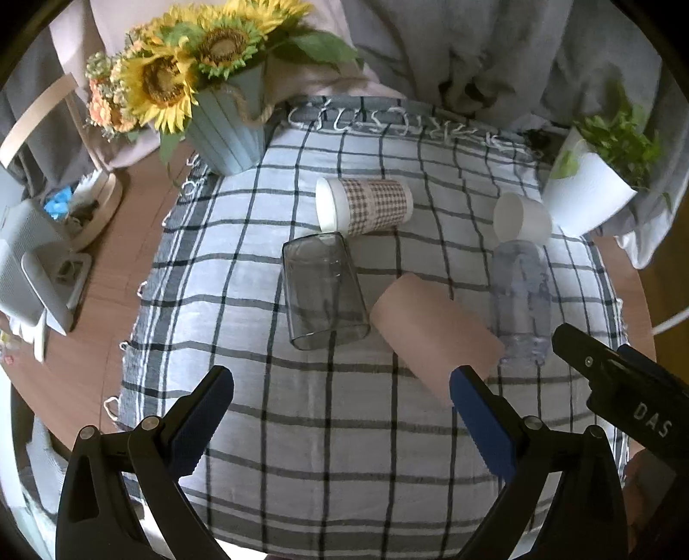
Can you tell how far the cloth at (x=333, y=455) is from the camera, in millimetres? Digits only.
203
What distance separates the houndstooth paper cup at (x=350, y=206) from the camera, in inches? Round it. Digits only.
9
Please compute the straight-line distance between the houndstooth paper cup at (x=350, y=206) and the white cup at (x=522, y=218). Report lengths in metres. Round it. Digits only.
0.20
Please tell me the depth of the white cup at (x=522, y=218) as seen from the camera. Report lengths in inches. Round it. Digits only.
9
